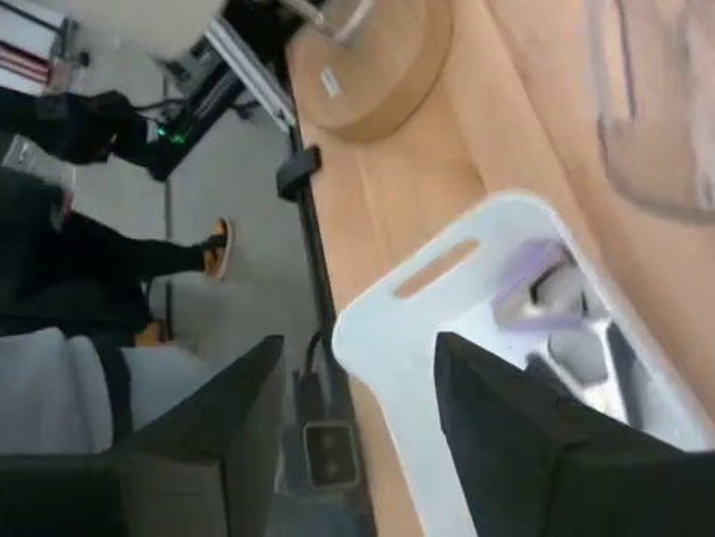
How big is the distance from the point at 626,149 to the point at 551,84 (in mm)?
66

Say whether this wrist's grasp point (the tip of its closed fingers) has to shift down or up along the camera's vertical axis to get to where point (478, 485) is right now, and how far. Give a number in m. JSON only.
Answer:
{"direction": "down", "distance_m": 0.019}

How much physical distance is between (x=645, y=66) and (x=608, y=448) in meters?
0.279

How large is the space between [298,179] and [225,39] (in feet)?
0.556

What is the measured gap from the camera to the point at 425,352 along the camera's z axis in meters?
0.323

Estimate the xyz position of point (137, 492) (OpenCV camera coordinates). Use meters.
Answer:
(-0.016, 0.016, 0.033)

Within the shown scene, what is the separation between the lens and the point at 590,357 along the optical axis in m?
0.258

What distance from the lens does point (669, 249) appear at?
25.0cm

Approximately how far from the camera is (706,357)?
0.232 meters

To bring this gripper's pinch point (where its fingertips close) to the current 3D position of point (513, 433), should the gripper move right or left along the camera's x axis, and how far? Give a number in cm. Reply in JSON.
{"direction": "right", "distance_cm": 2.2}

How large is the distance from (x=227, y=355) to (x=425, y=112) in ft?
5.908

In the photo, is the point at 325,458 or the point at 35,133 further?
the point at 35,133

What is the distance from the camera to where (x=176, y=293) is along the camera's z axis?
94.95 inches

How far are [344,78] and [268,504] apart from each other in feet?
1.203

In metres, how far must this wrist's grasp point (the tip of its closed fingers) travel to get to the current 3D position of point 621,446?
0.057

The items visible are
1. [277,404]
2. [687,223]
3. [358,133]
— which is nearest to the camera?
[277,404]

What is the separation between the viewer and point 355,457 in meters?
0.342

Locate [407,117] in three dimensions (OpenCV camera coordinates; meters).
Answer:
(0.038, -0.117, 0.380)

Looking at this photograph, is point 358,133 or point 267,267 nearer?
point 358,133

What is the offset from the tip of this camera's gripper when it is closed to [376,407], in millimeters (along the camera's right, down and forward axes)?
(11, 82, 241)

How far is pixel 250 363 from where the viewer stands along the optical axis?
85 millimetres

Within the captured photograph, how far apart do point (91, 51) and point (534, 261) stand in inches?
205.57

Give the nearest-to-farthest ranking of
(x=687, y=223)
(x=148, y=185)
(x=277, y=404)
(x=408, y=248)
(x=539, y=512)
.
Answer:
(x=539, y=512), (x=277, y=404), (x=687, y=223), (x=408, y=248), (x=148, y=185)

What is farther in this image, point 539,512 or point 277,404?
point 277,404

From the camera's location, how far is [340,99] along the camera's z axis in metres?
0.395

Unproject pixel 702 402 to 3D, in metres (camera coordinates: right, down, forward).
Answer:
(0.155, 0.060, 0.230)

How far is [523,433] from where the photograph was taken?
0.236ft
